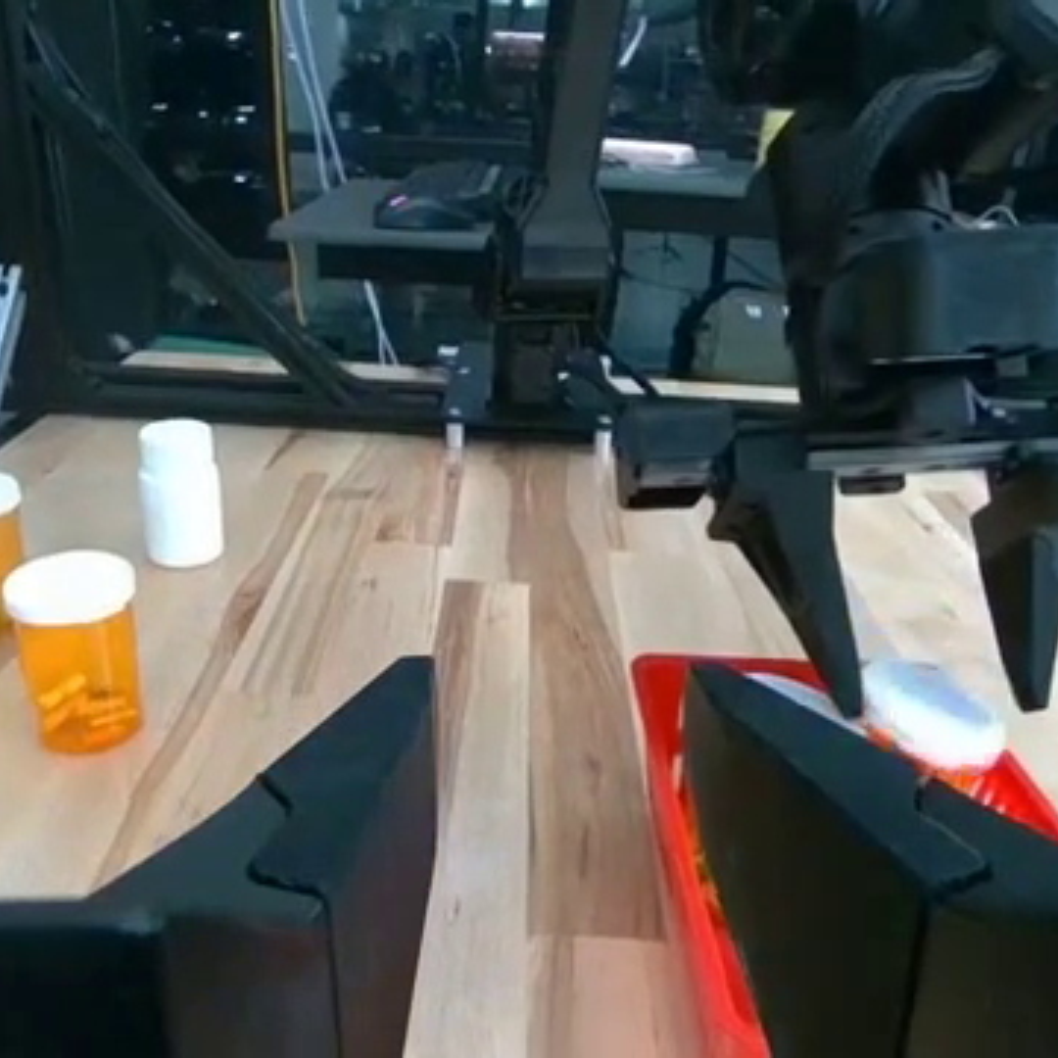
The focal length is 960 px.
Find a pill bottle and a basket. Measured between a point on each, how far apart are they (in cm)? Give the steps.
Pill bottle: at (66, 589), depth ≈ 34.5 cm
Basket: at (659, 671), depth ≈ 33.2 cm
Difference in the image plane ≈ 21.5 cm
Depth difference = 34.5 − 33.2 = 1.3 cm
Distance = √(difference in the image plane² + depth difference²) = √(21.5² + 1.3²) = 21.5 cm
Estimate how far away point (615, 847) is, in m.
0.331
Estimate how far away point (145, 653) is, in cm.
42.7
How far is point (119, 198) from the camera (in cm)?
68.4
